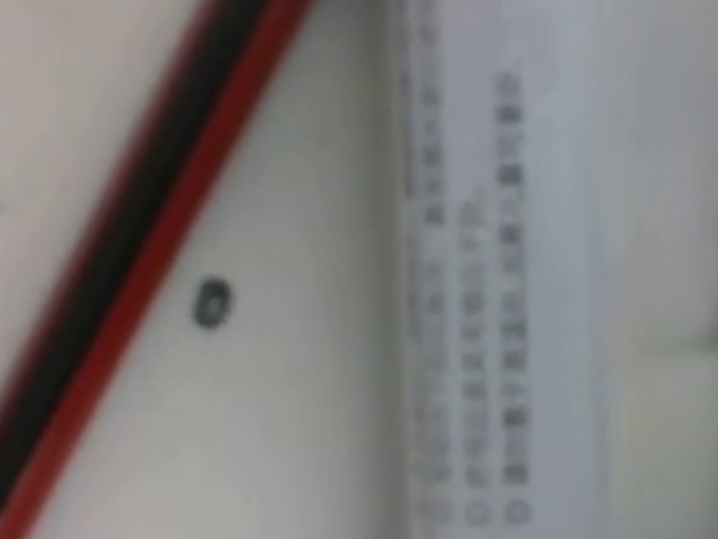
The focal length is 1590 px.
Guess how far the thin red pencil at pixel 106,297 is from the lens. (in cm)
12.5
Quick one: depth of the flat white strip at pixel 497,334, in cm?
11.1
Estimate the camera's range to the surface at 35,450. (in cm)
12.7
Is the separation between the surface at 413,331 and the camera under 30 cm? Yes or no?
Yes
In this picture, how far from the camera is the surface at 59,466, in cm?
12.7
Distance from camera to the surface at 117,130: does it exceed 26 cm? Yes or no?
No
